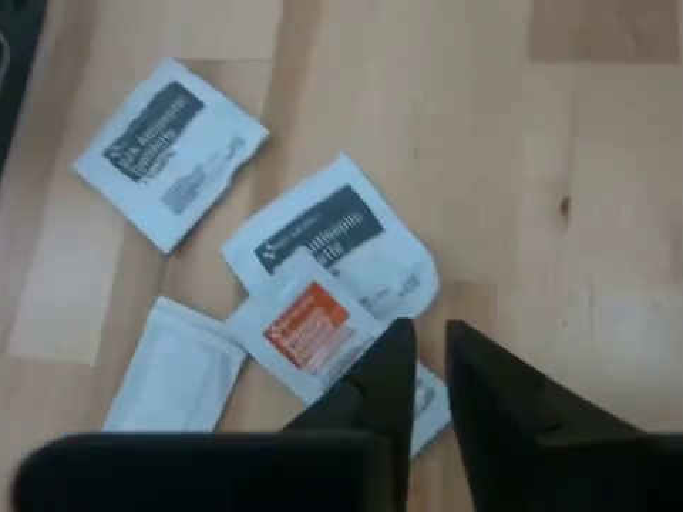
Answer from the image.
Question: What's the z-distance of the orange-printed packet at (309, 327) from the camera?
A) 14.1 cm
B) 23.2 cm
Answer: A

Question: The spot at (440, 269) — depth?
A) 61.6 cm
B) 28.9 cm
C) 6.4 cm
D) 13.6 cm
Answer: D

Question: Distance of the spot at (635, 26) from the lens?
A) 2.4 cm
B) 4.3 cm
C) 13.7 cm
D) 7.7 cm
Answer: C

Question: Please report the distance between the lens and the spot at (446, 195).
A) 14.0 cm
B) 2.9 cm
C) 6.4 cm
D) 30.6 cm
Answer: A

Question: Tell me which of the spot at (256, 299) and the spot at (488, 363) sits nearer to the lens.
A) the spot at (488, 363)
B) the spot at (256, 299)
Answer: A

Question: How far away from the viewer does the spot at (272, 319) sit?
A) 14.4 cm
B) 48.1 cm
C) 26.3 cm
D) 7.8 cm
Answer: A

Question: Camera-to-spot at (124, 169) range?
A) 7.8 cm
B) 16.7 cm
C) 35.9 cm
Answer: B

